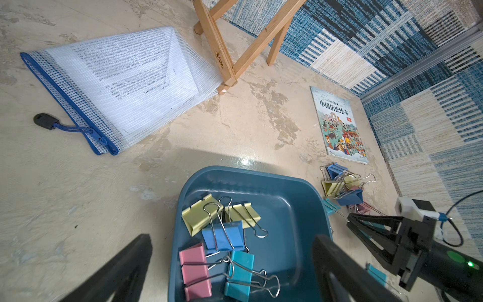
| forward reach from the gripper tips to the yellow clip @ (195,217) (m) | 0.099 |
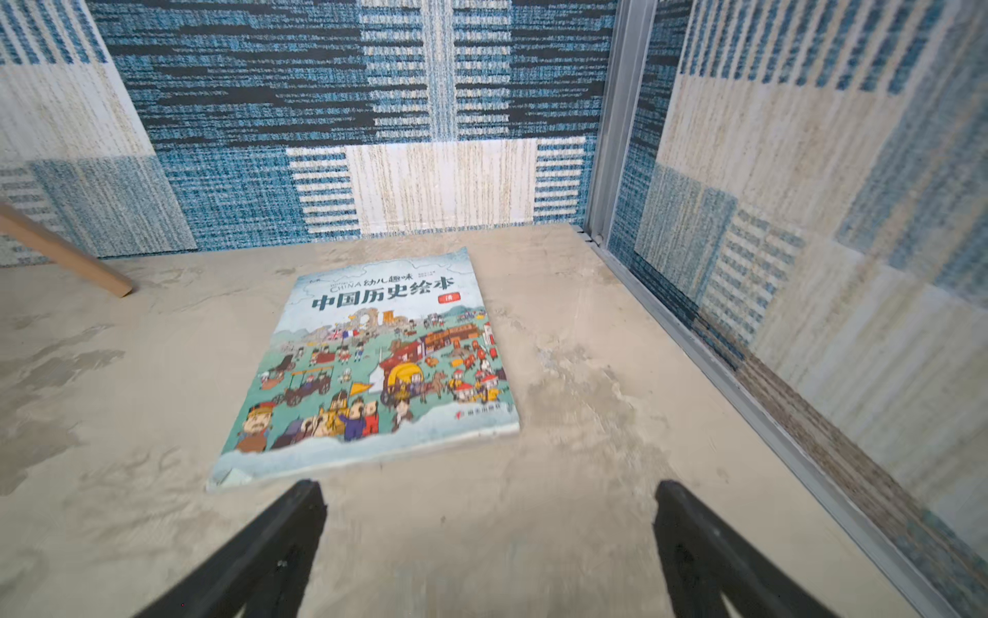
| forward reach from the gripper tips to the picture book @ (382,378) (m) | 0.156 |
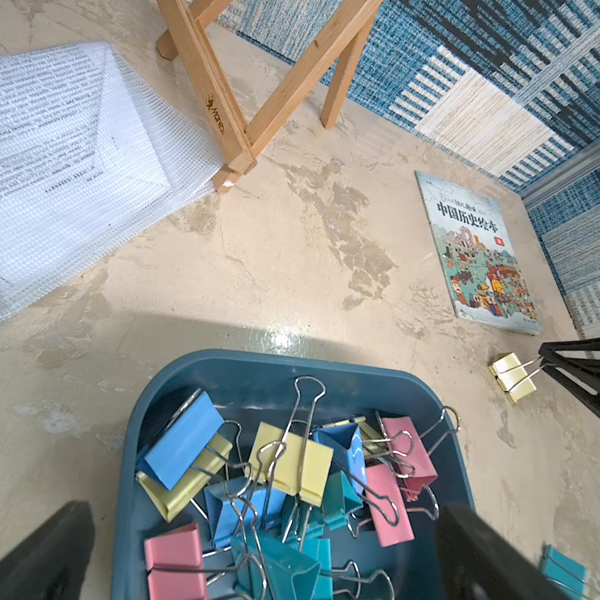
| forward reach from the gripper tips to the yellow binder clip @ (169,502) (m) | 0.070 |
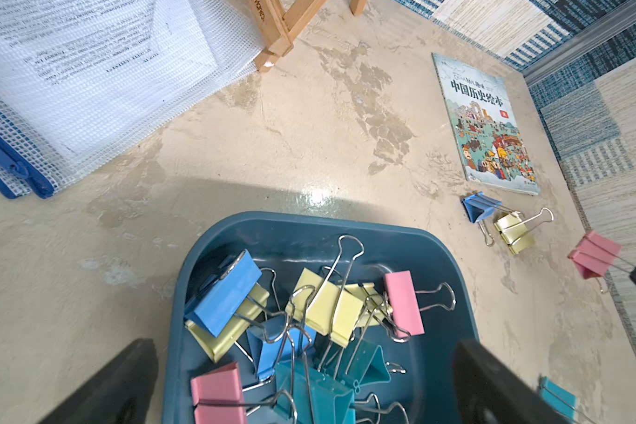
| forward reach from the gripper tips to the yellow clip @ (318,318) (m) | 0.094 |
